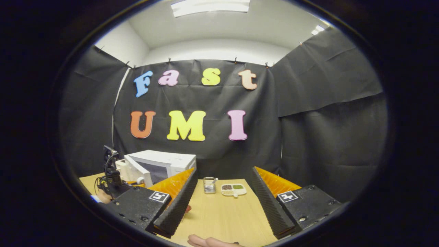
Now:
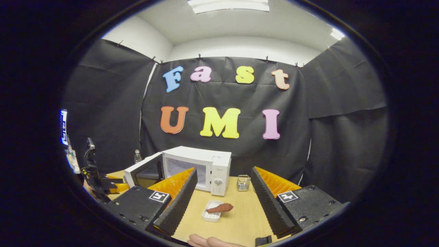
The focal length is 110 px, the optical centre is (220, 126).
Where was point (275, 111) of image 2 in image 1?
[241, 111]
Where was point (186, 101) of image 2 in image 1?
[154, 105]
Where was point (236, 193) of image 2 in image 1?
[202, 196]
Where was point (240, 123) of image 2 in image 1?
[206, 125]
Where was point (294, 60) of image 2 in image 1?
[264, 60]
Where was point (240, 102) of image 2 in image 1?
[206, 104]
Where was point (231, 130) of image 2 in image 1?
[197, 133]
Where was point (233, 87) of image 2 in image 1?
[199, 90]
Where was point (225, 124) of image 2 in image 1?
[190, 126]
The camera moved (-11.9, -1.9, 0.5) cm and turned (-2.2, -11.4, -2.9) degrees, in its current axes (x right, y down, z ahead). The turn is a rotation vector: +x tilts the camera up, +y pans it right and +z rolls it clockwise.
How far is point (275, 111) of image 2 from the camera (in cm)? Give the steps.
In image 1: (241, 111)
Lens distortion: too large to triangulate
Estimated depth: about 93.7 cm
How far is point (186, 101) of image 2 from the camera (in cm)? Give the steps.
In image 1: (154, 105)
Lens distortion: too large to triangulate
Estimated depth: about 107.9 cm
